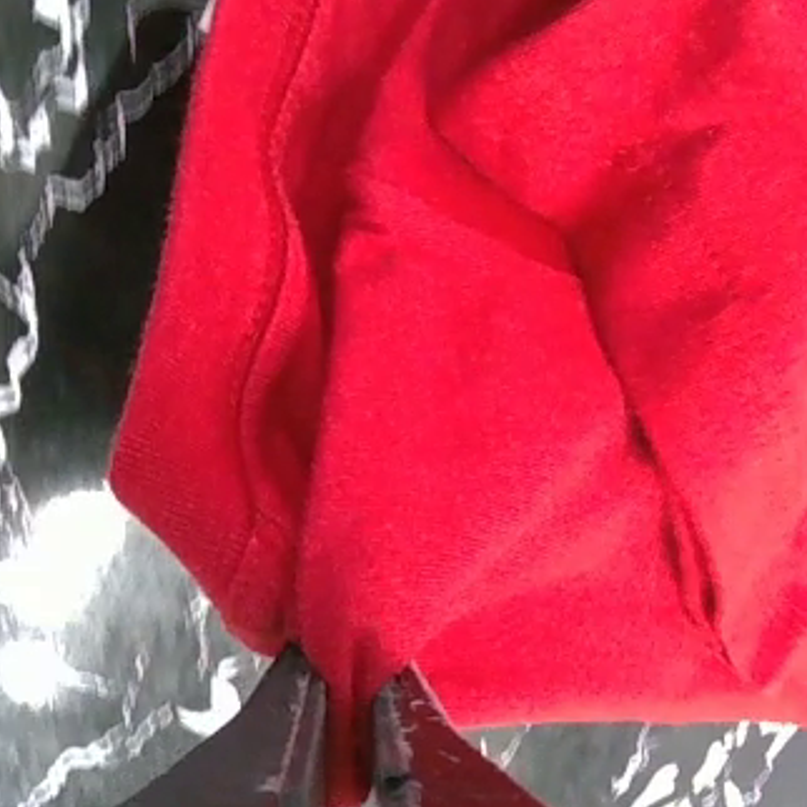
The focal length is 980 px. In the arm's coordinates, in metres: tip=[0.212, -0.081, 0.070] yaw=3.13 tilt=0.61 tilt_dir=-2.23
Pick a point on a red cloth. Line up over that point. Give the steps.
Red cloth: at (657, 342)
Going straight down, the gripper lands at: (300, 603)
Gap right in the picture: about 0.082 m
Gap up in the picture: about 0.038 m
Picture right, in the arm's axes = (cos(yaw), sin(yaw)) = (cos(3.13), sin(3.13)) = (-1.000, 0.012)
Picture up, in the arm's axes = (-sin(yaw), cos(yaw)) = (-0.012, -1.000)
Move = gap right * picture right + gap up * picture up = 0.082 * (-1.000, 0.012) + 0.038 * (-0.012, -1.000) = (-0.082, -0.037) m
Target = tip + move = (0.212, -0.081) + (-0.082, -0.037) = (0.130, -0.118) m
Distance to move = sqrt((-0.082)^2 + (-0.037)^2) = 0.090 m
Lined up before moving (within 0.02 m)? 0.090 >= 0.02, so no
